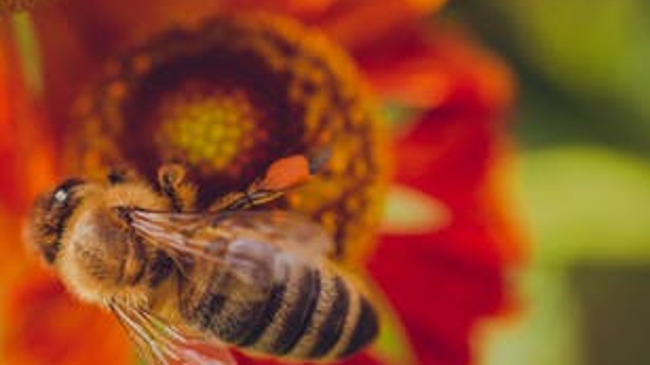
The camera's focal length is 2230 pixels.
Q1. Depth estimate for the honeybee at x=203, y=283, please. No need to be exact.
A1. I'd say 8 cm.

